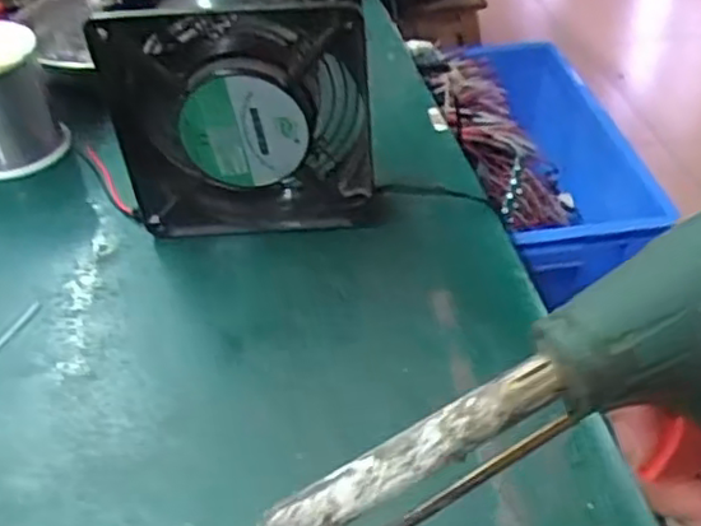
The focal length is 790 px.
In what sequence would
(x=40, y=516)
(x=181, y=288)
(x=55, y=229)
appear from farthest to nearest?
(x=55, y=229), (x=181, y=288), (x=40, y=516)

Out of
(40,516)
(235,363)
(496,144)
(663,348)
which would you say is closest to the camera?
(663,348)

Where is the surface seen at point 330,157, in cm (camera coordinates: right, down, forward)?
(-1.0, -5.8, 43.7)

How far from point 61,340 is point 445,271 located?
18.2 cm

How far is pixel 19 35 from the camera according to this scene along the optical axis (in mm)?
463

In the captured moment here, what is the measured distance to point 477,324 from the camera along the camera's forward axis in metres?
0.359

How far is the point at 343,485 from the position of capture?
18.5 cm

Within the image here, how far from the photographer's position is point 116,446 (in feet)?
1.044

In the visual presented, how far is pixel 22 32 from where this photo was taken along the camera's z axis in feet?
1.521

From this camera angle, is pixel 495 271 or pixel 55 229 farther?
pixel 55 229

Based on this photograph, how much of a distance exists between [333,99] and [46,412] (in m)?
0.204

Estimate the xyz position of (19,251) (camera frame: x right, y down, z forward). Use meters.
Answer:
(-0.170, -0.006, 0.418)

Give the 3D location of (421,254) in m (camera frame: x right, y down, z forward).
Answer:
(0.036, -0.004, 0.397)

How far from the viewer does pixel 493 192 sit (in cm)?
97.6

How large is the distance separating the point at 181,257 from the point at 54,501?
0.145 m

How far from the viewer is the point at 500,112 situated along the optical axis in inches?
49.75

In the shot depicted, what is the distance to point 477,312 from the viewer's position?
0.365 m

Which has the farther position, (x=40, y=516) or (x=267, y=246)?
(x=267, y=246)

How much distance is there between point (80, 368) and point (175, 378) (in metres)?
0.044

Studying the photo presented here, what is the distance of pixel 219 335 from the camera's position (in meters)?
0.362

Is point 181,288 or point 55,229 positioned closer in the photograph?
point 181,288
